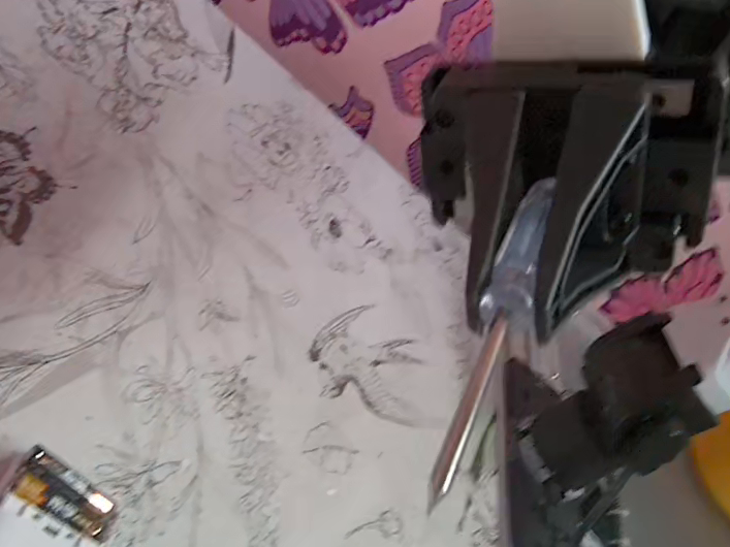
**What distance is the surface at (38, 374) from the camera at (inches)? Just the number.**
13.1

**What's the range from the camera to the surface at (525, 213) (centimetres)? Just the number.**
22.1

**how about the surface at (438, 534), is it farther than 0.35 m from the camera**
yep

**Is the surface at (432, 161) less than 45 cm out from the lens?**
yep

